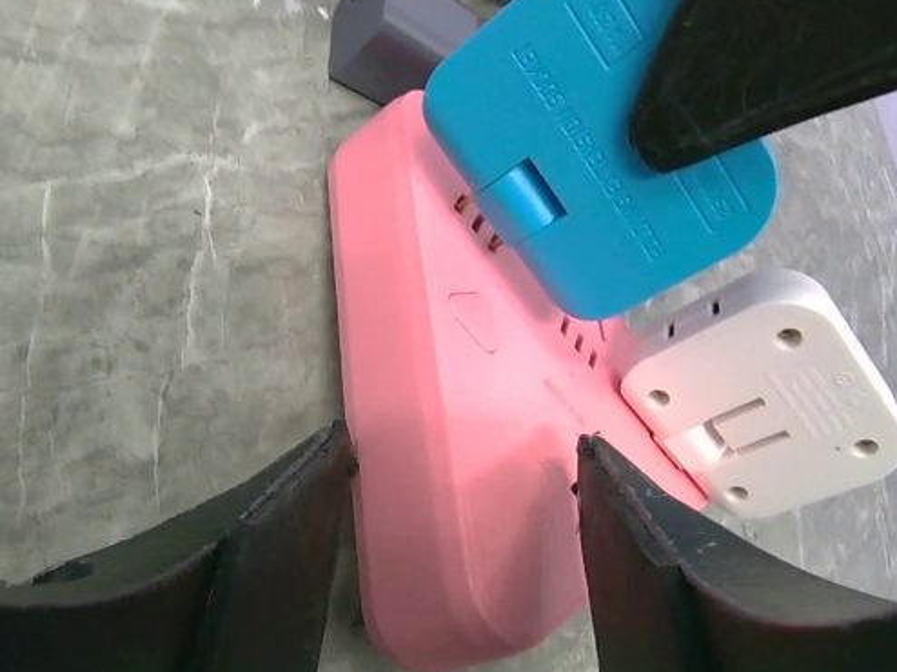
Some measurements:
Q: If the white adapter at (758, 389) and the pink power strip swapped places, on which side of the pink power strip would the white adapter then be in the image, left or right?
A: Left
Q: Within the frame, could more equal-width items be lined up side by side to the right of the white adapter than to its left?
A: No
